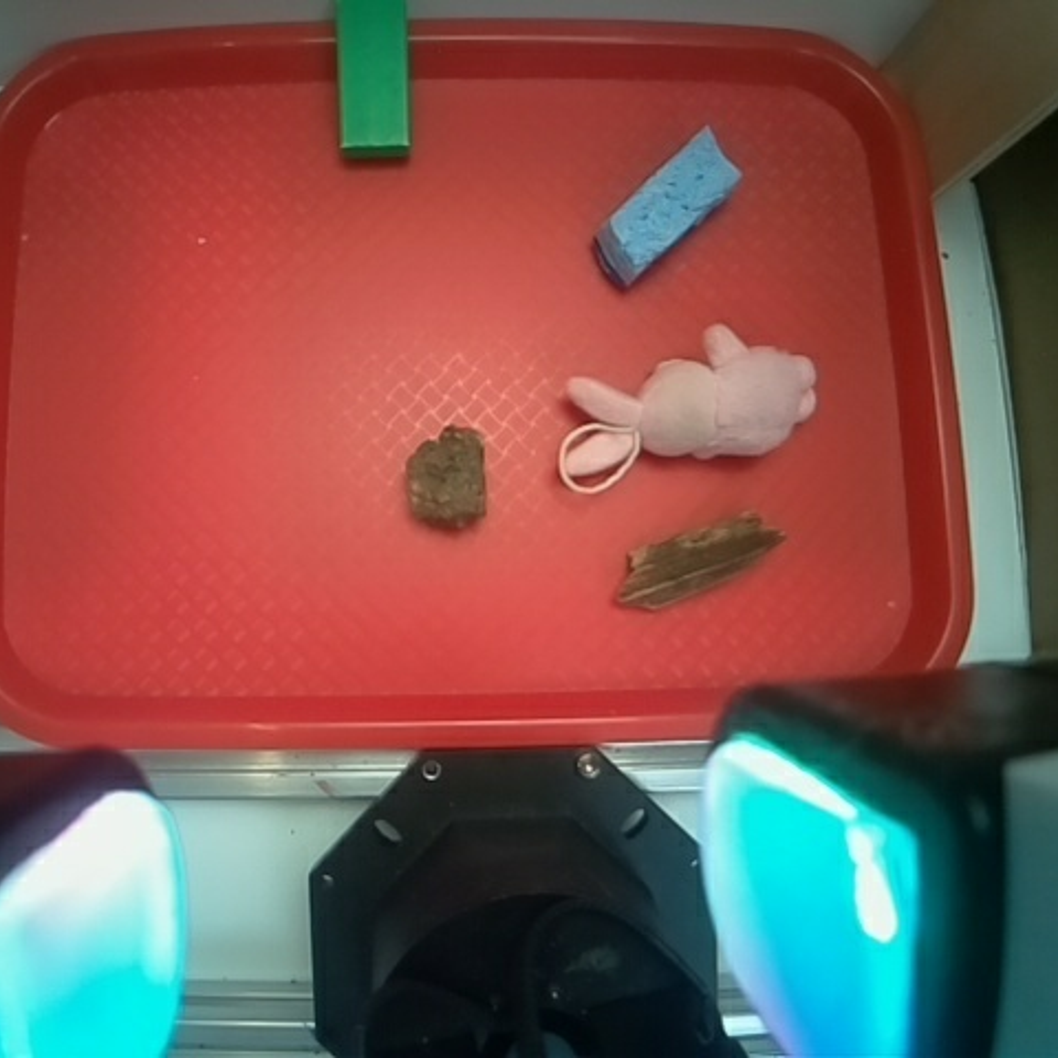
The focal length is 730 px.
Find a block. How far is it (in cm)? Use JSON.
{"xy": [369, 78], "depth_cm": 28.6}
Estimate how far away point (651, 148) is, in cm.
30.1
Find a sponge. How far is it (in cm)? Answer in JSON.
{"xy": [666, 206], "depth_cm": 28.0}
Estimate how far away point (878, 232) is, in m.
0.30
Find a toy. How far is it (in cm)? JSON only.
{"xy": [704, 408], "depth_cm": 26.0}
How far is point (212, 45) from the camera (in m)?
0.29
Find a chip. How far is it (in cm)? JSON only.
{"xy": [699, 558], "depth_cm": 27.9}
